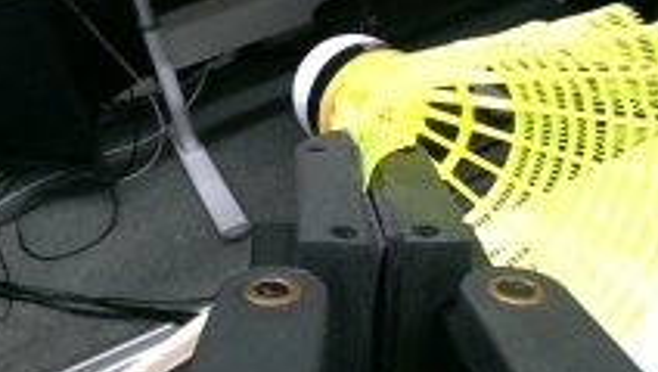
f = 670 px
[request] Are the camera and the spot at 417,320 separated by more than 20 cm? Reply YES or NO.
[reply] NO.
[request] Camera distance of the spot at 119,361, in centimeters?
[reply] About 129.8 cm from the camera.
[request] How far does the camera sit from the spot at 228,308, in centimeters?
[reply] It's 7.2 cm away.
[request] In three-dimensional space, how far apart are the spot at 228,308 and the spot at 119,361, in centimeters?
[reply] Around 133.1 cm, point to point.
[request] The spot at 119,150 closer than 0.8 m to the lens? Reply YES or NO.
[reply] NO.
